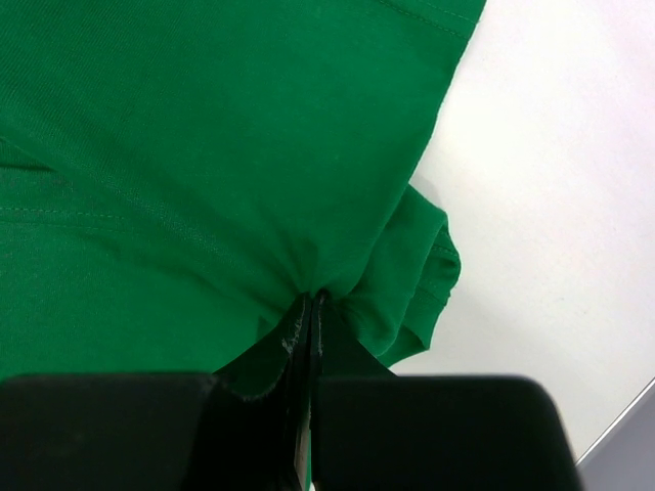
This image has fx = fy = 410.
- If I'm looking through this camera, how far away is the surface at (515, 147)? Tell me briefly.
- 18.5cm, roughly.
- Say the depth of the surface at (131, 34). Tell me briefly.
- I'd estimate 13.8cm.
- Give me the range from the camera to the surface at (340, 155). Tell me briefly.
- I'd say 15.9cm.
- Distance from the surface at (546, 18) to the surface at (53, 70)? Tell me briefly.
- Roughly 19.2cm in a straight line.
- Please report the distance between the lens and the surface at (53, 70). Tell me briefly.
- The depth is 13.6cm.
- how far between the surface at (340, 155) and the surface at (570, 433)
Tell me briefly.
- approx 23.9cm
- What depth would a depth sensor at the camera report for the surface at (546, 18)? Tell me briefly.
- The camera is 16.9cm from the surface at (546, 18).
